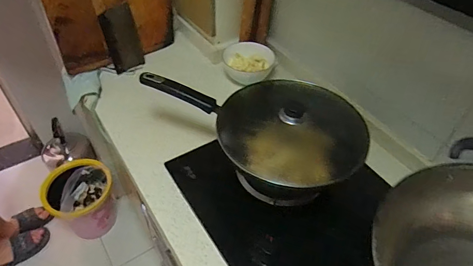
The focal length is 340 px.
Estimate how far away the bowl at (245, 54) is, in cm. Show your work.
Edge pixels: (222, 59), (275, 59)
Physical span ≈ 15.9 cm
Span in pixels = 275 - 222 = 53 px
Distance = focal length * physical span / span in pixels = 340 * 15.9 / 53 = 102.0 cm
